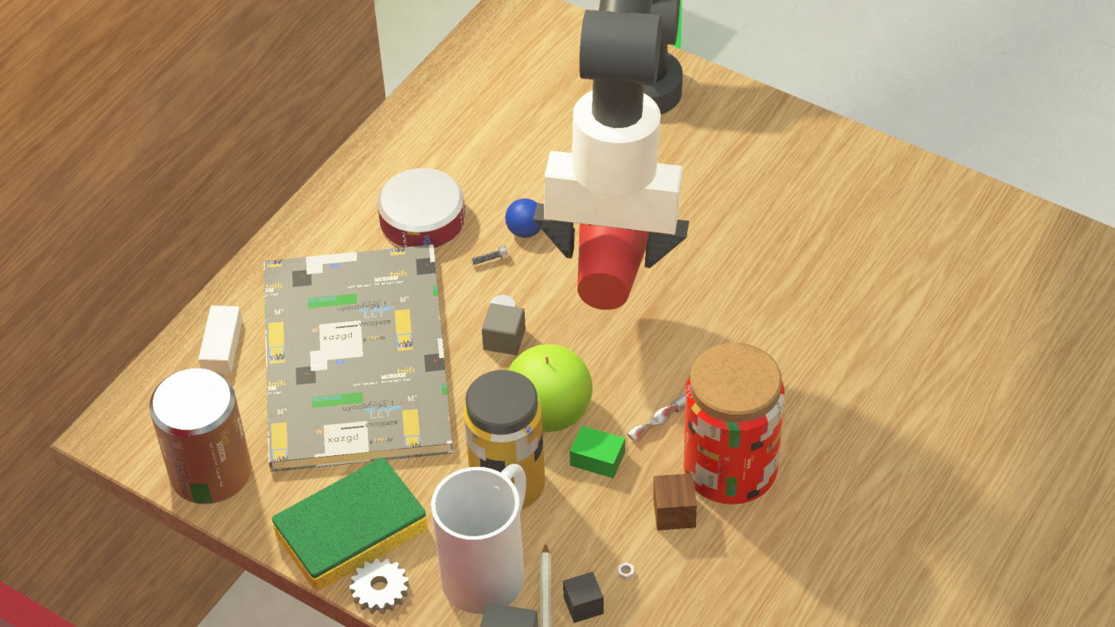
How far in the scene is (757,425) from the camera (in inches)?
70.14

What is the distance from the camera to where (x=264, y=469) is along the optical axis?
1.91 meters

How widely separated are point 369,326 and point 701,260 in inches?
12.93

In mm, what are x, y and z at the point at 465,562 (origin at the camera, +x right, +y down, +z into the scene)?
(-76, 205, 1746)

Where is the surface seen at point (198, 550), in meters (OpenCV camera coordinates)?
(-0.458, 0.302, 2.700)

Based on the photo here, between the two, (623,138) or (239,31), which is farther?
(239,31)

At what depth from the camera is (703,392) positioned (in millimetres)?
1781

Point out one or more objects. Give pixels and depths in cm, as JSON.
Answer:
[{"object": "block", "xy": [503, 329], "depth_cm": 196.3}, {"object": "mug", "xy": [486, 556], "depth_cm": 173.9}]

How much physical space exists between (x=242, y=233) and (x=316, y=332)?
514 mm

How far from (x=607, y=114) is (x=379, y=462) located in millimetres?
372

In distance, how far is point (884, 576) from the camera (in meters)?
1.82

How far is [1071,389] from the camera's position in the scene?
1.94 metres

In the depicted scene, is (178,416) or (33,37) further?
(33,37)

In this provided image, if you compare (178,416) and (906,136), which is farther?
(906,136)

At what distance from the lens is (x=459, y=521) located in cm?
181.0

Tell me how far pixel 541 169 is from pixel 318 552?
0.51 metres

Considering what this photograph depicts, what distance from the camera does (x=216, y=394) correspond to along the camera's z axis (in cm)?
182.6

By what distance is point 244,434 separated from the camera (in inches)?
73.62
